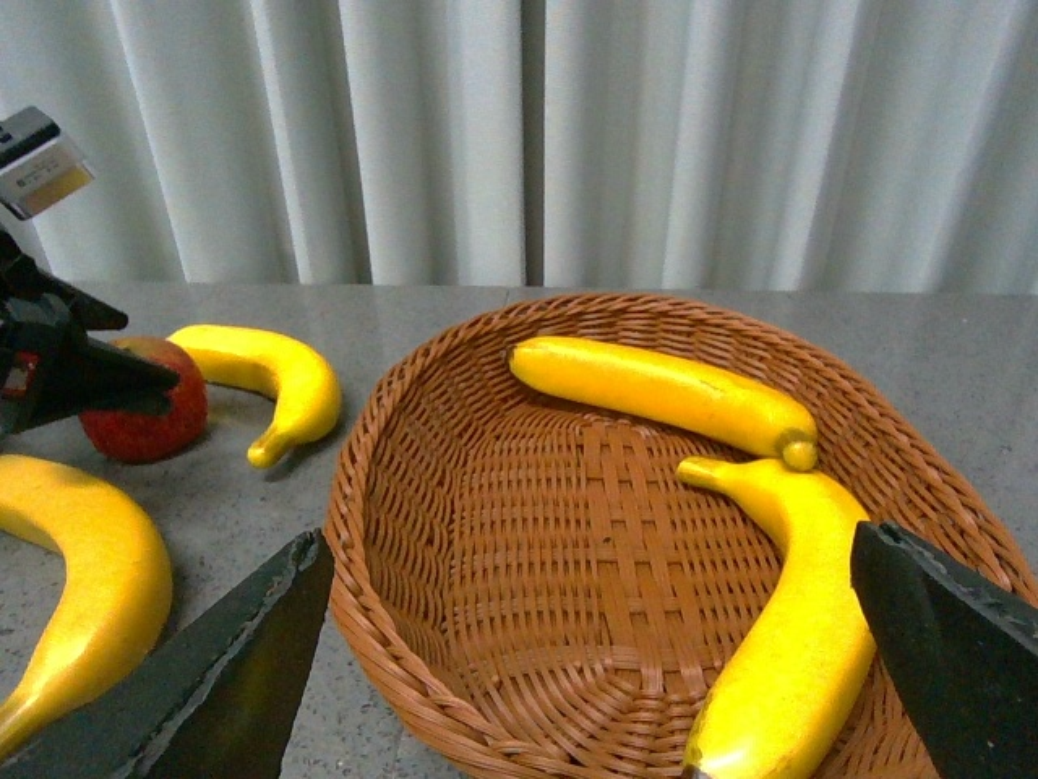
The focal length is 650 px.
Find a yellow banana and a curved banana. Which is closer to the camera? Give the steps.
Yellow banana: pixel (693, 396), depth ≈ 35.8 cm
Curved banana: pixel (106, 624), depth ≈ 23.8 cm
Compare the depths: 23.8 < 35.8
Answer: curved banana
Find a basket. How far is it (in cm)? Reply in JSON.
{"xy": [545, 601], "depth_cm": 27.7}
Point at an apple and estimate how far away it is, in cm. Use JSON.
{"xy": [127, 437], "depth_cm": 36.8}
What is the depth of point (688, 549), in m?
0.304
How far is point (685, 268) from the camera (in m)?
0.631
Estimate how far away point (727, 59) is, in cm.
53.2
